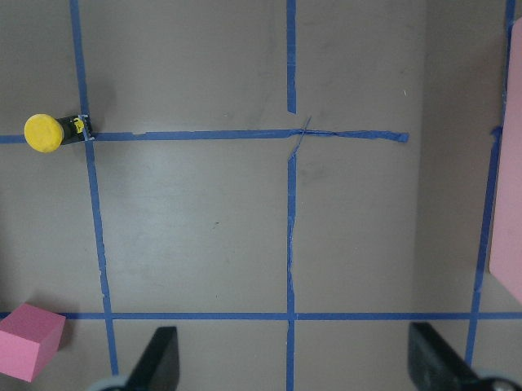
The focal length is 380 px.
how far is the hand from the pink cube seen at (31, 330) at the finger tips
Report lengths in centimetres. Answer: 43.5
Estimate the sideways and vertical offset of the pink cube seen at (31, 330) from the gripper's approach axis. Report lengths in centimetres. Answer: 29.8 left, 13.7 down
